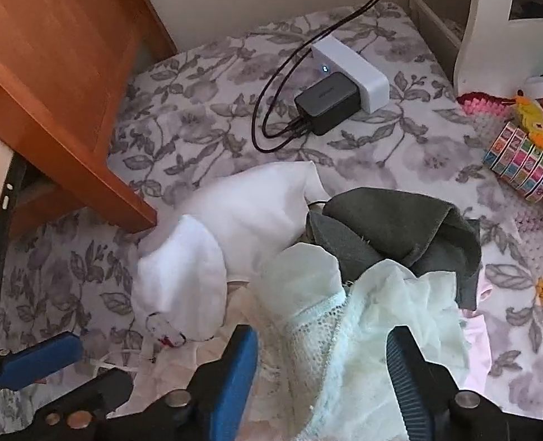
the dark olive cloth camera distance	223 millimetres
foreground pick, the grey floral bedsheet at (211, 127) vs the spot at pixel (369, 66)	the spot at pixel (369, 66)
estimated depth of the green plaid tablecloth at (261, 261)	not in the image
